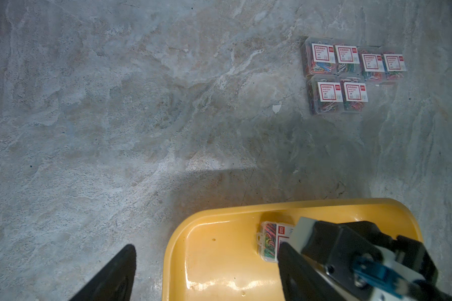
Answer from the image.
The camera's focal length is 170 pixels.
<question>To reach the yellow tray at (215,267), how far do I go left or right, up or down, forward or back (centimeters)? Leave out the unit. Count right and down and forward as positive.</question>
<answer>[1.3, 15.9, 8.5]</answer>
